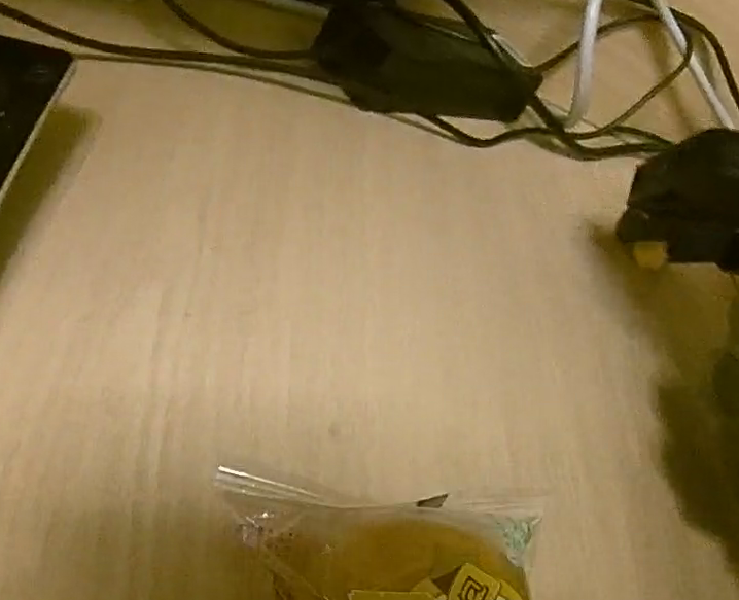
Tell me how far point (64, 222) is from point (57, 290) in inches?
1.16

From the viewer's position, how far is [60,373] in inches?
7.44

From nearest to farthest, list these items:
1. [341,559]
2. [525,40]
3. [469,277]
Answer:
[341,559], [469,277], [525,40]

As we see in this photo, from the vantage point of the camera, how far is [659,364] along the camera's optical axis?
312mm

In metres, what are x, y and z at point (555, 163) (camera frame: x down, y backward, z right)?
(-0.076, -0.404, 0.098)

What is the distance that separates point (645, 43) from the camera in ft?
1.41

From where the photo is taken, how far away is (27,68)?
0.21 meters

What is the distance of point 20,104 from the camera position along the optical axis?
201 millimetres

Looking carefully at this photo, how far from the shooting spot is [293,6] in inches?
15.44

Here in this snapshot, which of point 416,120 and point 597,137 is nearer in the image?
point 416,120

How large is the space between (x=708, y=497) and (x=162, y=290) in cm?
20.9

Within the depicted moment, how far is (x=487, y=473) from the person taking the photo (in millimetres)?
226

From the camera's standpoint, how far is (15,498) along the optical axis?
16.0cm

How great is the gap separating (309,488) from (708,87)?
0.36m

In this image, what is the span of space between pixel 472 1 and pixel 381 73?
113 mm

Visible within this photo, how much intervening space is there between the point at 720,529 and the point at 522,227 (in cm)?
15.5

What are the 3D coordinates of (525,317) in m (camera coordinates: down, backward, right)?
(0.006, -0.291, 0.059)

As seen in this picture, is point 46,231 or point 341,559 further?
point 46,231

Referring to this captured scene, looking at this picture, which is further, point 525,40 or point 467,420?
point 525,40

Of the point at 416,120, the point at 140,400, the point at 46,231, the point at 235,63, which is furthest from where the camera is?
the point at 416,120

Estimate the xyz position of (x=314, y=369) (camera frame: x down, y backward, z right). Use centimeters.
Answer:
(2.0, -22.6, -1.6)

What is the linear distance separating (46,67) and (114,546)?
0.472ft

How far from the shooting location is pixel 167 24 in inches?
13.26
